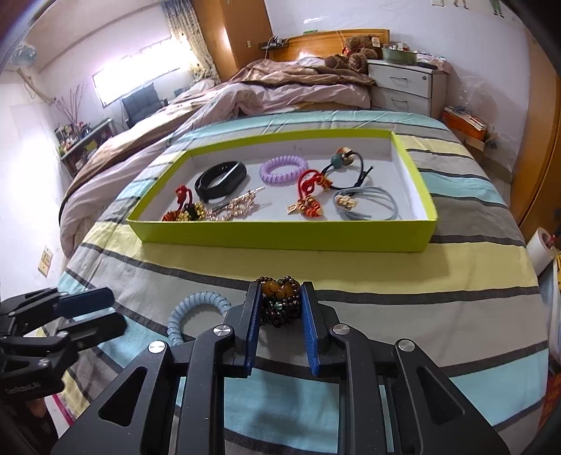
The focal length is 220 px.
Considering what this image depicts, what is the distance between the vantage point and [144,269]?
181 millimetres

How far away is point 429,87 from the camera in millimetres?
685

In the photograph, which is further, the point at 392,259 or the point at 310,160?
the point at 310,160

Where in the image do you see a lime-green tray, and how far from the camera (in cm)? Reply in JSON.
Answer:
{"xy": [280, 238], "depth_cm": 15.2}

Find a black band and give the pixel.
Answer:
[220, 180]

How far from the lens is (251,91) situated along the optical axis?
74.1 cm

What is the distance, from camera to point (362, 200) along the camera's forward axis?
18.1cm

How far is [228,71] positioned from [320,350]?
9.120 feet

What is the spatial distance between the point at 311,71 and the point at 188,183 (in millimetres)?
1266

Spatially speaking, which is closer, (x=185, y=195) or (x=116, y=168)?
(x=185, y=195)

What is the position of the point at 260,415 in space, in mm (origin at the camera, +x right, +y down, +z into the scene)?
(-10, 99, 87)

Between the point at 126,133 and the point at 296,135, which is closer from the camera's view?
the point at 296,135

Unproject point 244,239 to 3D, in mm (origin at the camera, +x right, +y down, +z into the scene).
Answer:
(-25, 3, 161)

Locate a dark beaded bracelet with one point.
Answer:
(278,302)

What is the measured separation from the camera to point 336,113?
1.130 ft

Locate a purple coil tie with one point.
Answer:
(283, 169)

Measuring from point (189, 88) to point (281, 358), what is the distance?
310.0cm

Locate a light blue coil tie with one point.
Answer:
[198, 308]

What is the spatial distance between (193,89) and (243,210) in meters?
2.71

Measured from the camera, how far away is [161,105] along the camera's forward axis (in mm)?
1926

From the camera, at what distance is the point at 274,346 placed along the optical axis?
0.12 meters

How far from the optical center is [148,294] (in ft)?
0.52
